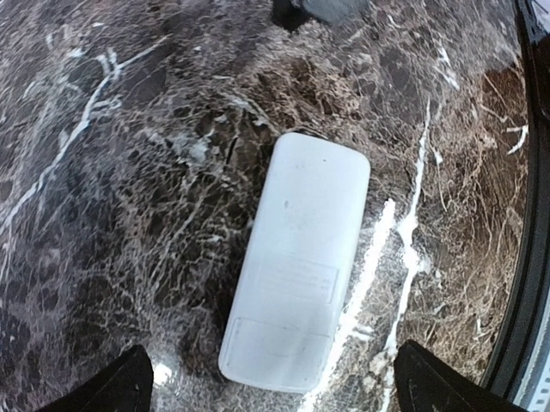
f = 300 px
Q1. depth of point (120,47)
A1. 7 in

Q2. Between point (94,257) and point (441,267), how far is it?
A2. 8 in

Q3. Let me know whether point (379,336) is farther from the camera than 3 in. True or false?
A3. true

Q4. Depth estimate for point (441,267), please.
A4. 6 in

Q5. How far back from the lens is point (94,257)?
A5. 6 in

